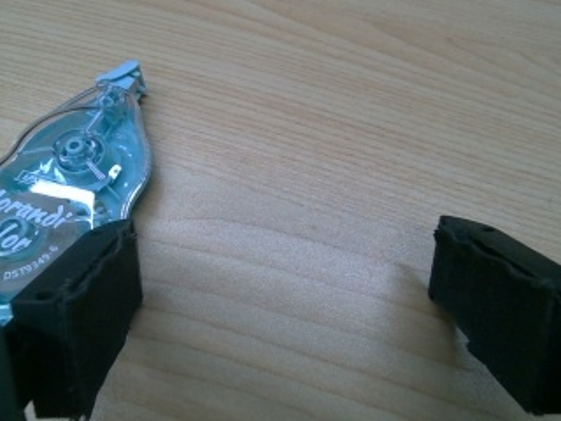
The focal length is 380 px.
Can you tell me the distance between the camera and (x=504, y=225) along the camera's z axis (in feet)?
0.390

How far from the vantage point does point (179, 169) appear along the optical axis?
12.1 cm

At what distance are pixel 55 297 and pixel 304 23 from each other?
145 mm

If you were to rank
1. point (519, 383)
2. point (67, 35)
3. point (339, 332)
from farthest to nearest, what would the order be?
point (67, 35) → point (339, 332) → point (519, 383)

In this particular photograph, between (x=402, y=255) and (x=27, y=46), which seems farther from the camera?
(x=27, y=46)

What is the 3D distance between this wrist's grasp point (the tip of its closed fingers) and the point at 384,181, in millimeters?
39

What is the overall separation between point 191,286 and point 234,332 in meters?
0.017

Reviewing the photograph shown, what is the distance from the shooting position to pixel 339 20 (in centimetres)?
16.2

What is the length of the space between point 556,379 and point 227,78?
4.99 inches

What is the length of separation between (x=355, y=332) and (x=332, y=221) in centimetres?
3.2

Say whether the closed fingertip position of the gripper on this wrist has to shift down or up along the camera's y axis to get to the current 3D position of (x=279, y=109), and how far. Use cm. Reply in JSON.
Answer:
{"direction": "up", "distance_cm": 4.4}

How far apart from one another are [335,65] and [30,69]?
11.8 cm

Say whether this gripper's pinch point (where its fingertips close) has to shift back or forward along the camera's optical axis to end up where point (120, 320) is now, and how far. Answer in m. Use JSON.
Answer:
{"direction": "back", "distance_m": 0.040}

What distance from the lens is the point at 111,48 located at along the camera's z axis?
147 mm

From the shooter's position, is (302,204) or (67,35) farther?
(67,35)

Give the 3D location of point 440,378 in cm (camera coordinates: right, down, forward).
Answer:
(3.9, 4.1, 9.7)

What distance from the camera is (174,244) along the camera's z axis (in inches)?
4.27

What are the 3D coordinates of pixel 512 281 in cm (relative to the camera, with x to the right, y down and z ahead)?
(4.1, 1.2, 7.0)

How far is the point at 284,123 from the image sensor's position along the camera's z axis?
13.3 centimetres

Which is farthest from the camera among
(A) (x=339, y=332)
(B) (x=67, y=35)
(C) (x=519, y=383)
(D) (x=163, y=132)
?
(B) (x=67, y=35)

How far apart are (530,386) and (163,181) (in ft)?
0.334

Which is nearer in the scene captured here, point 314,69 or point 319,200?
point 319,200

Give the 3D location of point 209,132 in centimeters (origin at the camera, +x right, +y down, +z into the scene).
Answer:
(-2.4, -2.7, 12.9)

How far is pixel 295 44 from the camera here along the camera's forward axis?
0.502 ft

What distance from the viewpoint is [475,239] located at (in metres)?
0.081

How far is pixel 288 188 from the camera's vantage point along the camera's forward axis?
4.73 inches

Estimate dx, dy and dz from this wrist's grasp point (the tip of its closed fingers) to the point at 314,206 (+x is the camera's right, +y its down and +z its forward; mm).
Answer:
(10, -10, 5)
